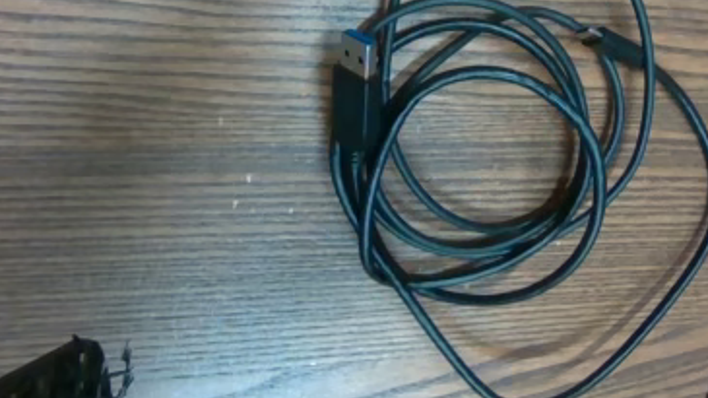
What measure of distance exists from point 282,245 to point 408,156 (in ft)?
0.191

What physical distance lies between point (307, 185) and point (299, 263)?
0.031m

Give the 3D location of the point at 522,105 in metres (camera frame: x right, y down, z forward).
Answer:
(0.066, -0.037, 0.240)

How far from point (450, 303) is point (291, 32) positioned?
12.6cm

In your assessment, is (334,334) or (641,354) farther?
(641,354)

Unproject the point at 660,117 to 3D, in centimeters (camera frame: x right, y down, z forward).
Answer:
(12.9, -3.4, 25.1)

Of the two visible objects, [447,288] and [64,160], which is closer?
[64,160]

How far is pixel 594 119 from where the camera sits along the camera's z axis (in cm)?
24.6

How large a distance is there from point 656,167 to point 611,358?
0.084m

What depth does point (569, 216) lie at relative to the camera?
243 mm

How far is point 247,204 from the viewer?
237 millimetres

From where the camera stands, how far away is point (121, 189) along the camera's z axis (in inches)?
9.00

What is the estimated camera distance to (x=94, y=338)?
0.799 ft

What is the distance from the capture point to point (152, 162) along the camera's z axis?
0.227 m

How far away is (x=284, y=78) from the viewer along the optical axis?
0.225 metres

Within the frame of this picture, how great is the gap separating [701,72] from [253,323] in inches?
8.23

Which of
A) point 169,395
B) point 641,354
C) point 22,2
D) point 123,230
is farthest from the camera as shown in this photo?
point 641,354

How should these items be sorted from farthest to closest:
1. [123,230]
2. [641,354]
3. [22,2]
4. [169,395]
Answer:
1. [641,354]
2. [169,395]
3. [123,230]
4. [22,2]

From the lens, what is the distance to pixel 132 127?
22.3 centimetres

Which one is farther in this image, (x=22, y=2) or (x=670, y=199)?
(x=670, y=199)

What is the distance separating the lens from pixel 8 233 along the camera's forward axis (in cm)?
22.8

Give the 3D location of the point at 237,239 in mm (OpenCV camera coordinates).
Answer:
(-42, 15, 240)

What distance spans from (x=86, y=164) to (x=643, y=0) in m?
0.216
